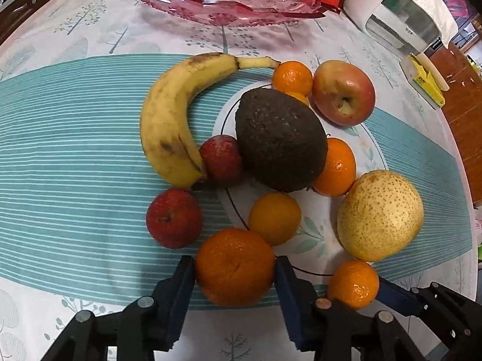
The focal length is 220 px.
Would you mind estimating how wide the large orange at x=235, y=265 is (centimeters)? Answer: My estimate is 4.2 cm.
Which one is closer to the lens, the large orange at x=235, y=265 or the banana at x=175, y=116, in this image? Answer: I'd say the large orange.
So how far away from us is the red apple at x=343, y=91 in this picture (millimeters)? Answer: The depth is 150 mm.
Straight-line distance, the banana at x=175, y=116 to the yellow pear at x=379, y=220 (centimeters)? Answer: Roughly 14.1 cm.
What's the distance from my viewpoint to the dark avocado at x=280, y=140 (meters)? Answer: Maybe 0.114 m.
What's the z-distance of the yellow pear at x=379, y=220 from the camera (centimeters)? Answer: Around 10.9 cm.
